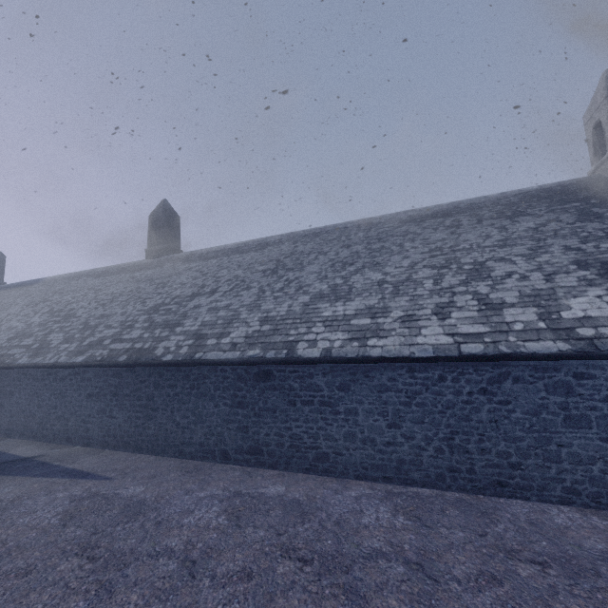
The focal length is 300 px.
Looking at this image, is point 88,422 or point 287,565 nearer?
point 287,565

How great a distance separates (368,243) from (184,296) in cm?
811

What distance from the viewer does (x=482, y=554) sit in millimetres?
4535

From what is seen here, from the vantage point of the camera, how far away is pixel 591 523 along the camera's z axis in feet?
17.0

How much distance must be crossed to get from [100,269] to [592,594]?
25.3 meters

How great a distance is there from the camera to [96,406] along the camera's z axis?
417 inches

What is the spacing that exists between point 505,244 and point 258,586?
33.9 ft

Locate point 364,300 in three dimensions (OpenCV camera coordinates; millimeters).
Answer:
(1809, -100, 9117)

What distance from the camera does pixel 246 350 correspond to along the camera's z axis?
8.77 m

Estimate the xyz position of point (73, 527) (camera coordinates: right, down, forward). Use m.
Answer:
(-4.27, 4.15, 5.64)

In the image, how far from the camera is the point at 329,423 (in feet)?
24.9

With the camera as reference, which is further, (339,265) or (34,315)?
(34,315)

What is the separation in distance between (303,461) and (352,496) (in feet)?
5.44

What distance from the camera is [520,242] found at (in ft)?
30.4

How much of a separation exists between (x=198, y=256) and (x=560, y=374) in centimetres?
1667

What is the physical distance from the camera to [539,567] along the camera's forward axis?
4230 millimetres

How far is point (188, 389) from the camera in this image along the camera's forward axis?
30.3 feet

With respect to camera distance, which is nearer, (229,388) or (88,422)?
(229,388)

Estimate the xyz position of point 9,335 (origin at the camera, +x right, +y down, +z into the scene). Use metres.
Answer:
(-14.71, 1.59, 15.16)

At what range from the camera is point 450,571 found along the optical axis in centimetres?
422

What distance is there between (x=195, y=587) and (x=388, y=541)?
2946 mm

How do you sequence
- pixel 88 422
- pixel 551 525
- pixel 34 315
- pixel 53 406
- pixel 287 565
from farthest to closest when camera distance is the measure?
pixel 34 315
pixel 53 406
pixel 88 422
pixel 551 525
pixel 287 565

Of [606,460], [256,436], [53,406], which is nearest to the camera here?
[606,460]
